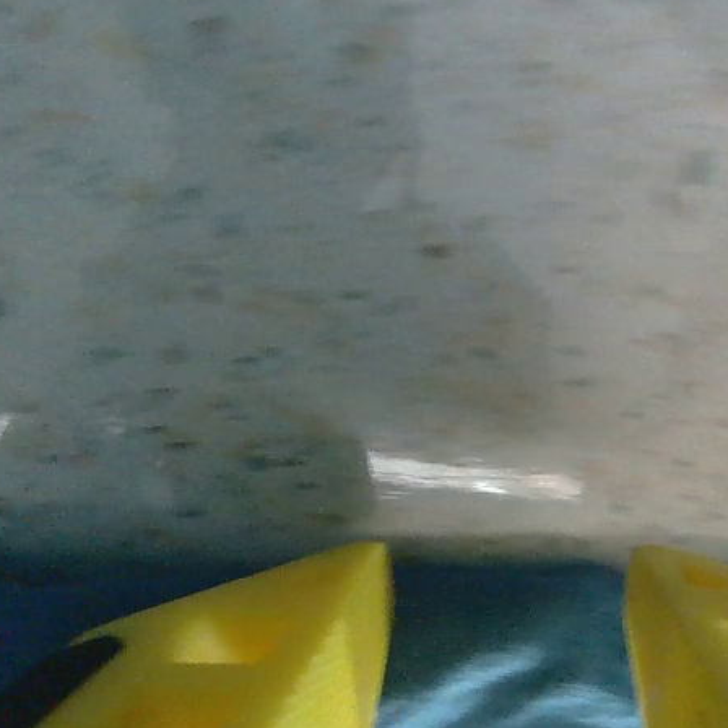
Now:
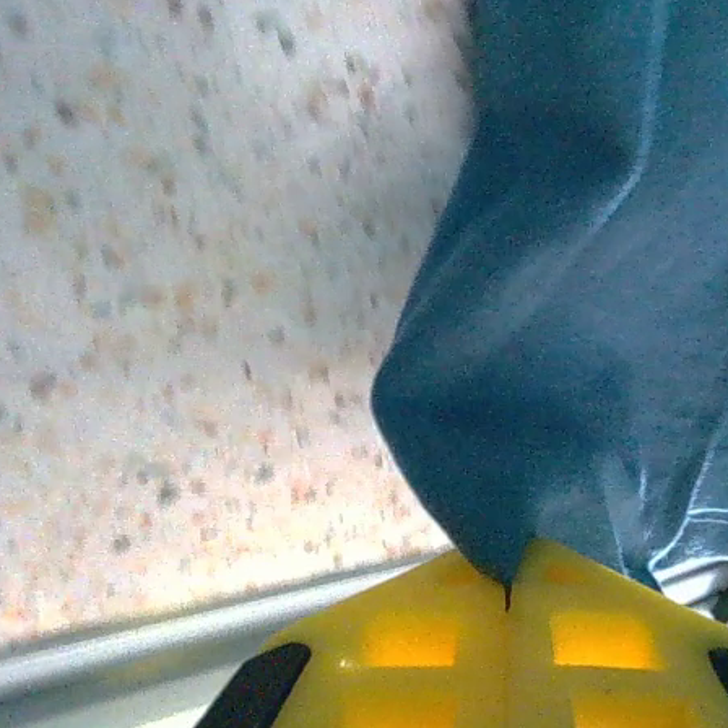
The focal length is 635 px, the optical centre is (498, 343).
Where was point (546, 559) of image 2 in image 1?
on the gripper
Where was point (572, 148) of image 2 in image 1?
out of view
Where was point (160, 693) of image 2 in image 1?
out of view
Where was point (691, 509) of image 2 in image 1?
out of view
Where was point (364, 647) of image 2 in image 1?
on the gripper
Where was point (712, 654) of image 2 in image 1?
on the gripper
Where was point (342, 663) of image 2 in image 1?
on the gripper
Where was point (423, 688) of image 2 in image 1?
on the gripper
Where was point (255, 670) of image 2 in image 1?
on the gripper
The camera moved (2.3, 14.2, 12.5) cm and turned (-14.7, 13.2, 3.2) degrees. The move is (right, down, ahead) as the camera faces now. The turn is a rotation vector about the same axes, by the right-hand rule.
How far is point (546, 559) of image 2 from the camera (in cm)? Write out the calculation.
Same point in image 1: it moves with the camera, so can't triangulate
Estimated depth ≈ 8.2 cm
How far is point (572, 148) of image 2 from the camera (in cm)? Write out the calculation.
Same point in image 1: out of view, so can't triangulate
Estimated depth ≈ 10.3 cm
